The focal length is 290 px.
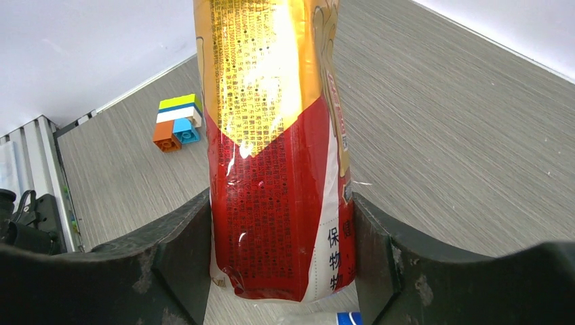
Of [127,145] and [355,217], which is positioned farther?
[127,145]

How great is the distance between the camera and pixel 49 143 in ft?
1.796

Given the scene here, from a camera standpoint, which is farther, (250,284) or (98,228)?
(98,228)

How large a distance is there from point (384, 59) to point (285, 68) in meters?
0.447

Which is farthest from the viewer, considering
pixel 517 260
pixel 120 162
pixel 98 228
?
pixel 120 162

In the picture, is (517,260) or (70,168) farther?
(70,168)

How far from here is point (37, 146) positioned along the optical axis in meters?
0.547

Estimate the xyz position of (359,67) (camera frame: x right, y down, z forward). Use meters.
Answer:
(0.121, -0.165, 0.500)

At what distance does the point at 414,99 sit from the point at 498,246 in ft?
0.754

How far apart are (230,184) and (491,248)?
0.343 metres

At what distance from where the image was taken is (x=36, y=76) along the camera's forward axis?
539 mm

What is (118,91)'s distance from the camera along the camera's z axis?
2.100 ft

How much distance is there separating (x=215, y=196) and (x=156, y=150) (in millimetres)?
428

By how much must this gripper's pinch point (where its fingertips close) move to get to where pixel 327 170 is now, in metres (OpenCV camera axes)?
(0.018, -0.014, -0.038)

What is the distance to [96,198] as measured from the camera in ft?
1.525

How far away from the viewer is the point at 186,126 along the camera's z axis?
0.461 metres

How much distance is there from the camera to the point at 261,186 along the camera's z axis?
0.107 metres

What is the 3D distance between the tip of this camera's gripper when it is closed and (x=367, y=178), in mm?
270

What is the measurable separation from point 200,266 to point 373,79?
445 millimetres

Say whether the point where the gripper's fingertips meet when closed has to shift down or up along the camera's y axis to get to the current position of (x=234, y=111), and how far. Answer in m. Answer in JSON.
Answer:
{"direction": "up", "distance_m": 0.036}

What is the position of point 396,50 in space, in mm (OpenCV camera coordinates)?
(186, -196, 505)

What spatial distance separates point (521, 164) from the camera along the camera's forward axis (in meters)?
0.367

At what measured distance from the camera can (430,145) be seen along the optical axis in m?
0.404

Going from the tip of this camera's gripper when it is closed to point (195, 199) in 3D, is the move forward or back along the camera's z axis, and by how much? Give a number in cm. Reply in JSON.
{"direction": "back", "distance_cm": 2.3}

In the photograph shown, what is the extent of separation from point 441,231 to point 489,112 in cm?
19.8

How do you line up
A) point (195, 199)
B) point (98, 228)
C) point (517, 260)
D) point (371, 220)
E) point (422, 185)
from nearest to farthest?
point (517, 260) → point (371, 220) → point (195, 199) → point (422, 185) → point (98, 228)

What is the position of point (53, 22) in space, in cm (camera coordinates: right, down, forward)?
(-40.5, -24.4, 49.9)
